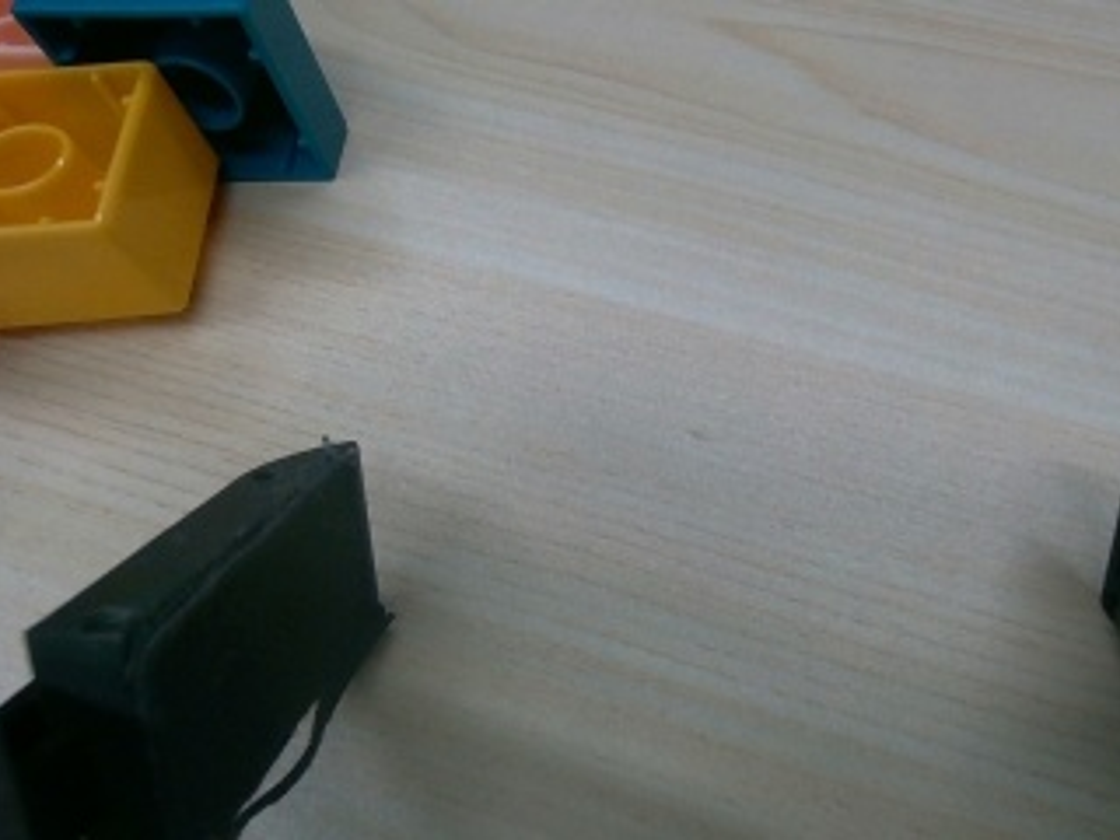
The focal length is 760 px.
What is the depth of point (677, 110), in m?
0.137
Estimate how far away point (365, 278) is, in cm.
12.0
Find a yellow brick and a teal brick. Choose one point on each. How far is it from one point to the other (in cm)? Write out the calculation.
Yellow brick: at (64, 197), depth ≈ 10.1 cm
Teal brick: at (218, 82), depth ≈ 11.7 cm
Gap in the image plane ≈ 2.5 cm
Depth gap = 11.7 - 10.1 = 1.6 cm
Total distance = √(gap in the image plane² + depth gap²) = √(2.5² + 1.6²) = 3.0 cm
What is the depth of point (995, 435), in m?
0.107
